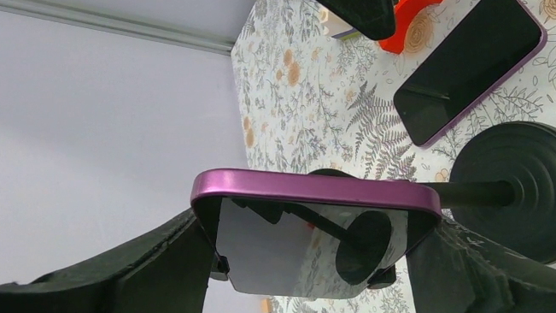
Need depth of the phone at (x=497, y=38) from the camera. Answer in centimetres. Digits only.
29.9
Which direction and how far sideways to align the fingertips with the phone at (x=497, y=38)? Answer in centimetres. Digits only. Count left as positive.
-14.6
